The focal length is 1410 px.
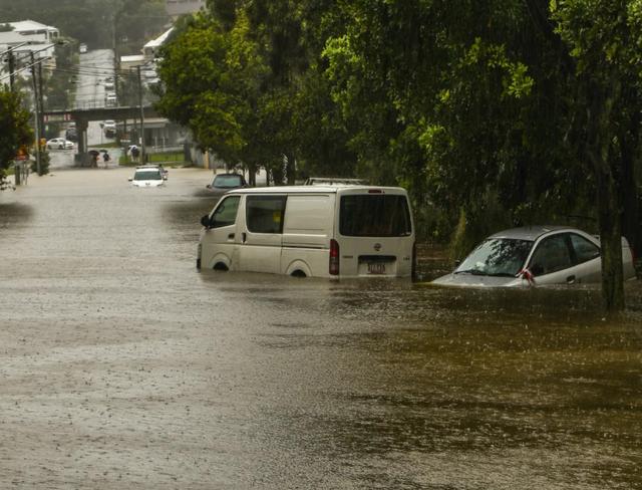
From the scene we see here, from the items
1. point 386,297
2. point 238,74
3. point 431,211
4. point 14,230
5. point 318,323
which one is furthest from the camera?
point 238,74

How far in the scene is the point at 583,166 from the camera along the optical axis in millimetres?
20547

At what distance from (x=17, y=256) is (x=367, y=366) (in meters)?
20.6

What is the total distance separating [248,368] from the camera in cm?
1305

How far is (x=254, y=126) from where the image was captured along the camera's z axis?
59031mm

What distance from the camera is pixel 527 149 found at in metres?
20.6

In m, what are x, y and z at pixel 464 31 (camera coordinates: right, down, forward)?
(1.85, -2.74, 18.14)

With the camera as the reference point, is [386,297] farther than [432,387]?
Yes

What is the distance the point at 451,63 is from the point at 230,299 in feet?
14.8

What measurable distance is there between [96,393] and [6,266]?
17.8 meters

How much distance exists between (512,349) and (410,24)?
5.62 metres

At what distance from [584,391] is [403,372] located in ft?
5.88

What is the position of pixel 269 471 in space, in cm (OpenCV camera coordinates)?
(-32, 141, 879)

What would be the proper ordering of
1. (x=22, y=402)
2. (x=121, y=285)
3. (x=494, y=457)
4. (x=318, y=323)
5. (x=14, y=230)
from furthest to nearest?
(x=14, y=230) → (x=121, y=285) → (x=318, y=323) → (x=22, y=402) → (x=494, y=457)

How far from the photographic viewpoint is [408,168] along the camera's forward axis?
27703mm

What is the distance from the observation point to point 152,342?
1507 cm

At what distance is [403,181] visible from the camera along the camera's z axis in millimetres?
28984

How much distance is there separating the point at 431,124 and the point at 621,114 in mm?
4095

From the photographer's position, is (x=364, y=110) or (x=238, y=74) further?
(x=238, y=74)

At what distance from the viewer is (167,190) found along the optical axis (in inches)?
3061

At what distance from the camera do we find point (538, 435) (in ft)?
32.5

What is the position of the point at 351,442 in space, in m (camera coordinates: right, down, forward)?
(0.21, 1.35, 9.68)
